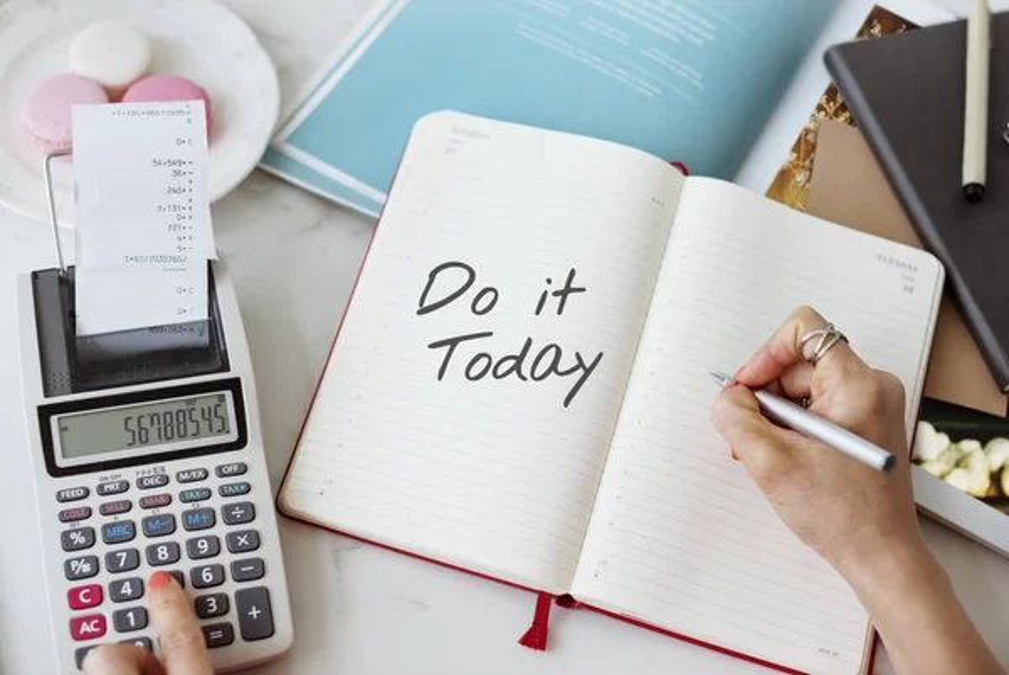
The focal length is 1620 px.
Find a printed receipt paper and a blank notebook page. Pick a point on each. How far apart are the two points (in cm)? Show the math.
Printed receipt paper: at (142, 216), depth ≈ 71.0 cm
Blank notebook page: at (486, 426), depth ≈ 73.9 cm
Gap across the image ≈ 17.8 cm
Depth gap = 73.9 − 71.0 = 2.9 cm
Distance = √(gap across the image² + depth gap²) = √(17.8² + 2.9²) = 18.0 cm
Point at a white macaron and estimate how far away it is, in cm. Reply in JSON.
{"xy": [111, 56], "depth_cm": 79.7}
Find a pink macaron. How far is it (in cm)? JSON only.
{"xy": [58, 108], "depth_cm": 77.7}
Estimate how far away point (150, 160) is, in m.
0.706
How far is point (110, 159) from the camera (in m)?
0.702
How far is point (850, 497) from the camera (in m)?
0.703
